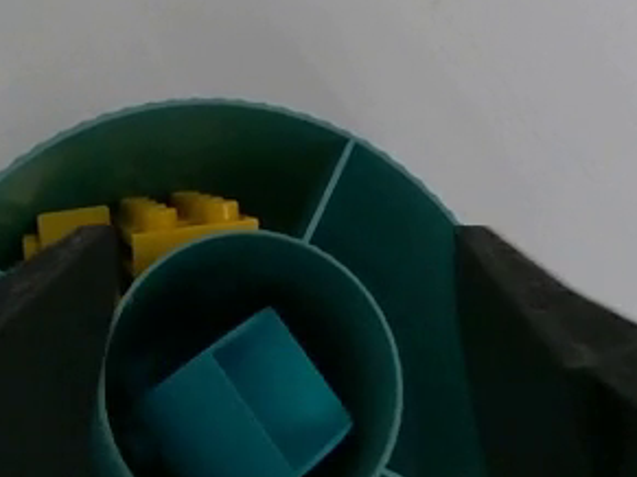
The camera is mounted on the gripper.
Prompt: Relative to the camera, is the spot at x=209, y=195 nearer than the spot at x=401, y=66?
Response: yes

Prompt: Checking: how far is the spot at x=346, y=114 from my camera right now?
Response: 335 mm

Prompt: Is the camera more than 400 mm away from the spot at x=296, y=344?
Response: no

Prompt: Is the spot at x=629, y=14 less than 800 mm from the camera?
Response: yes

